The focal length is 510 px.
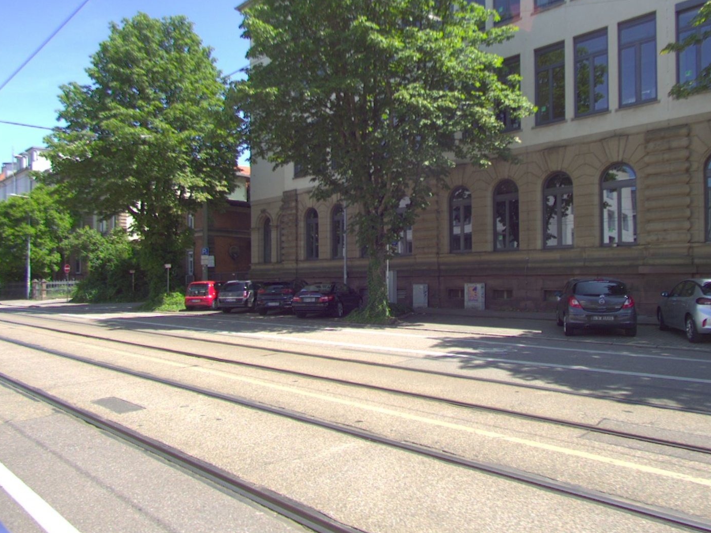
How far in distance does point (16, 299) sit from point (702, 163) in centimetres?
5403

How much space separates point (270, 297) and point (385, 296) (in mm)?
5954

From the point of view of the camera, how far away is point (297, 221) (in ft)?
98.1

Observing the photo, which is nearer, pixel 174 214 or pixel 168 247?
pixel 174 214

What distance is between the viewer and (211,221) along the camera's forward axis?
3885cm

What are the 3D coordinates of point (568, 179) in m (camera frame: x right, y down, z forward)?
(8.09, -3.22, 18.82)

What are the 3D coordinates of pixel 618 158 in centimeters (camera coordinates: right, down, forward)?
(936, -374, 1754)

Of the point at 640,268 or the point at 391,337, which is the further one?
the point at 640,268

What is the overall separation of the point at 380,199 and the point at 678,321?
10.2m

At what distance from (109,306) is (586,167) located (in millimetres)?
31454

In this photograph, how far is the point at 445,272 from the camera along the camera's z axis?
22497mm

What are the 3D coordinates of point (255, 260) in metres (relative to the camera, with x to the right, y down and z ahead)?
(-6.59, -0.38, 34.09)

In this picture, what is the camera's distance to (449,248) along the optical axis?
22.9 metres

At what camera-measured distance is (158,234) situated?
28055mm

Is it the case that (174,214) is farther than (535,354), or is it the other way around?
(174,214)

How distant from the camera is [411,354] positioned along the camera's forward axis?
11.0 meters

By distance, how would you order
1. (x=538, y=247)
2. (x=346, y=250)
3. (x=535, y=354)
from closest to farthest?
(x=535, y=354) → (x=538, y=247) → (x=346, y=250)

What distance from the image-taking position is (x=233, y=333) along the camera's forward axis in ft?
54.2

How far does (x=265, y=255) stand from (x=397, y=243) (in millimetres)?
17969

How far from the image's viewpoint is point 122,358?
10.9 m

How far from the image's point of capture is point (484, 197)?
21.3 metres

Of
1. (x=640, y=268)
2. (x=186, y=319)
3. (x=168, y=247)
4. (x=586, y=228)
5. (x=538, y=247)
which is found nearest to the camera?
(x=640, y=268)

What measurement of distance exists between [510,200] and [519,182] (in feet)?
2.97
